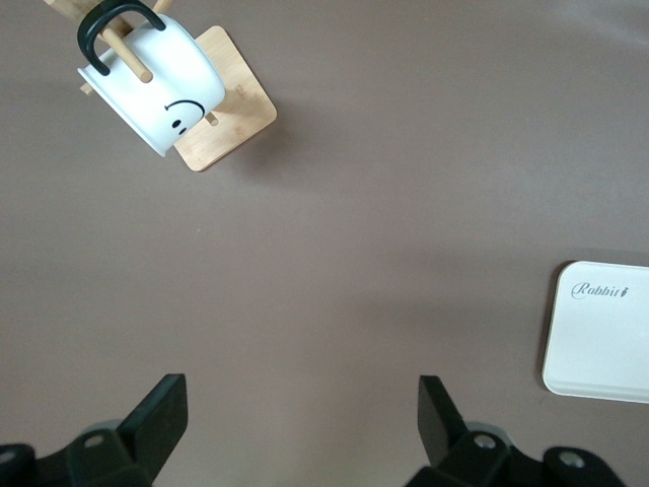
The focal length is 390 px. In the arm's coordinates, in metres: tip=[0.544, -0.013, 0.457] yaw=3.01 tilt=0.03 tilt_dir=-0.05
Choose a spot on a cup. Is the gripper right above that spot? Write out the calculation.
Cup: pixel (160, 109)
Spot straight below the gripper: (329, 260)
Error right in the picture ≈ -0.130 m
Error up in the picture ≈ 0.163 m
Picture right, in the arm's axes = (cos(yaw), sin(yaw)) = (cos(3.01), sin(3.01)) = (-0.991, 0.131)
Picture up, in the arm's axes = (-sin(yaw), cos(yaw)) = (-0.131, -0.991)
Move = error right × picture right + error up × picture up = -0.130 × (-0.991, 0.131) + 0.163 × (-0.131, -0.991) = (0.107, -0.179) m
Target = tip + move = (0.544, -0.013) + (0.107, -0.179) = (0.651, -0.192) m
Length of the move = √(0.107² + (-0.179)²) = 0.209 m
Lined up (within 0.02 m)? 0.209 ≥ 0.02, so no
